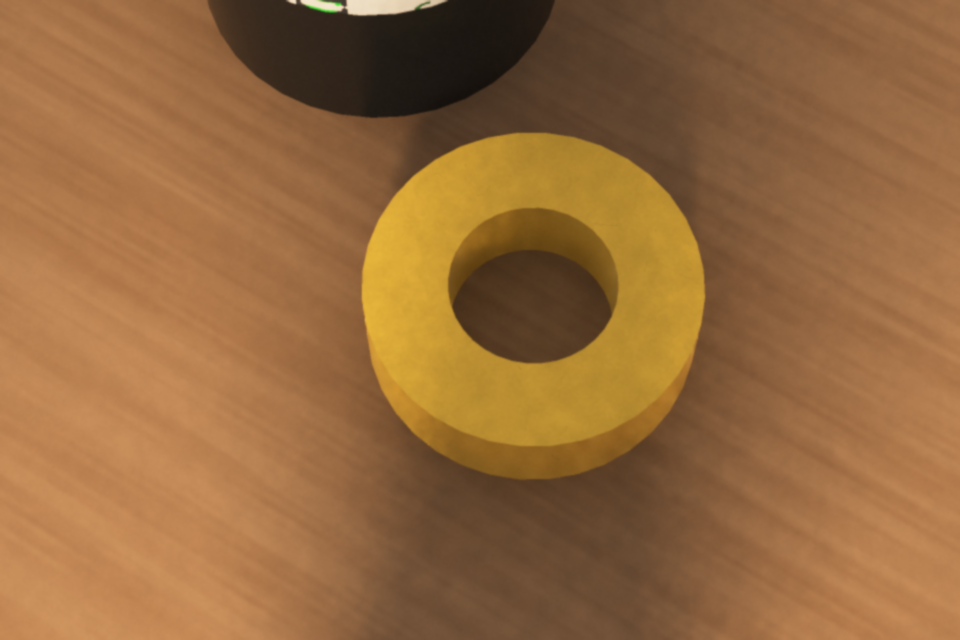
What is the distance between the camera and the roll of tape at (x=543, y=214)?
15.2 inches
Measured side to side, is the roll of tape at (x=543, y=214) larger than 2 inches?
yes
